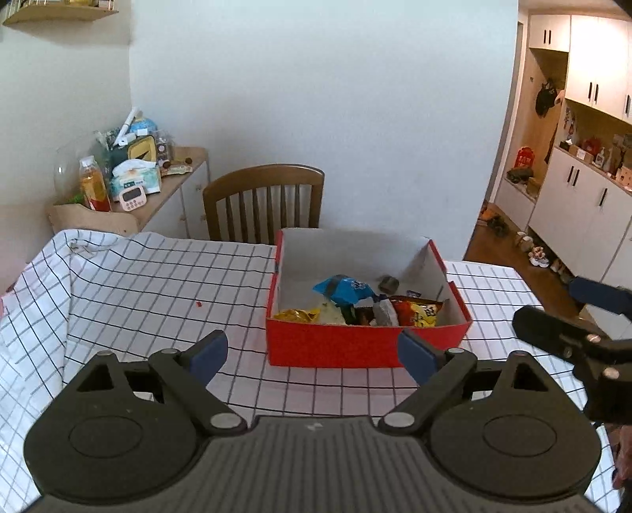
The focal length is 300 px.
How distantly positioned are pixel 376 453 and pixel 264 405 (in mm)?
355

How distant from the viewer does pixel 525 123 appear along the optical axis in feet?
7.182

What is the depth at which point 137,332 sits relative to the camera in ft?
1.408

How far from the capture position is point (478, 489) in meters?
0.035

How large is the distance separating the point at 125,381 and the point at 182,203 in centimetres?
96.6

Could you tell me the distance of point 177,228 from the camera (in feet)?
2.932

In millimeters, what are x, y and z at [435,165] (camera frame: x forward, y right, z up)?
(1156, 531, 428)

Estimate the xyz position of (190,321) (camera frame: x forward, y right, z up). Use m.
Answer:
(0.465, -0.210, -0.098)

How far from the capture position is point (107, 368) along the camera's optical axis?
2.86 inches

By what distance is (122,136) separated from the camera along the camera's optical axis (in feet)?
2.705

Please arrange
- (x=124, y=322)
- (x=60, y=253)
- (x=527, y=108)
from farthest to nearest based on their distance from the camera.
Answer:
(x=527, y=108) → (x=60, y=253) → (x=124, y=322)

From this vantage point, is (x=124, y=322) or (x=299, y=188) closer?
(x=124, y=322)

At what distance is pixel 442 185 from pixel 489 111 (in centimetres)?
42.1

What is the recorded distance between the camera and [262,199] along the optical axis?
1078 millimetres

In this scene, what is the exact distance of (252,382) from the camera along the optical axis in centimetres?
38.8

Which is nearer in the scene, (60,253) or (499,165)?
(60,253)

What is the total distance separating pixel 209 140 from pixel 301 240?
33.34 inches

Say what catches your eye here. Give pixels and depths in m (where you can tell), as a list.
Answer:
- red box [355,343]: 0.368 m
- yellow packet [296,314]
- tabletop [157,276]: 0.546 m
- blue packet [343,287]: 0.410 m
- wooden chair [263,179]: 1.001 m
- cluttered side cabinet [173,185]: 0.857 m
